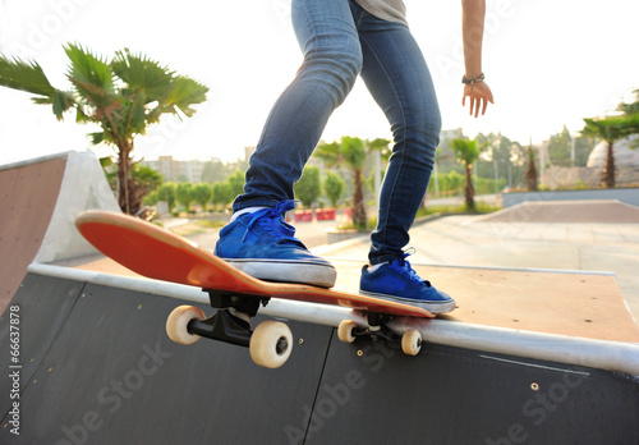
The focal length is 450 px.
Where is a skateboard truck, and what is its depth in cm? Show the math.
Position in the image: (233, 327)
Opposite edges: (171, 312), (292, 342)
Size in pixels = sqrt((292 - 171)^2 + (342 - 312)^2) = 125 px
Physical size: about 21.8 cm
Distance = focal length * physical size / size in pixels = 450 * 21.8 / 125 = 78.5 cm
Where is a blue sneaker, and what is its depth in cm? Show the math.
Position in the image: (272, 249)
Opposite edges: (225, 226), (335, 278)
Size in pixels = sqrt((335 - 225)^2 + (278 - 226)^2) = 122 px
Physical size: about 21.7 cm
Distance = focal length * physical size / size in pixels = 450 * 21.7 / 122 = 80.0 cm
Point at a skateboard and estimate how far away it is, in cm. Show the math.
Position in the image: (231, 290)
Opposite edges: (76, 224), (418, 352)
Size in pixels = sqrt((418 - 76)^2 + (352 - 224)^2) = 365 px
Physical size: about 58.2 cm
Distance = focal length * physical size / size in pixels = 450 * 58.2 / 365 = 71.8 cm
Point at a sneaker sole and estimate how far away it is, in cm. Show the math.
Position in the image: (288, 271)
Opposite edges: (224, 258), (336, 278)
Size in pixels = sqrt((336 - 224)^2 + (278 - 258)^2) = 114 px
Physical size: about 19.9 cm
Distance = focal length * physical size / size in pixels = 450 * 19.9 / 114 = 78.6 cm
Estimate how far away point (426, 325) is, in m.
0.927
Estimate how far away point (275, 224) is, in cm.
84.2
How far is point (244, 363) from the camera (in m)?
1.135
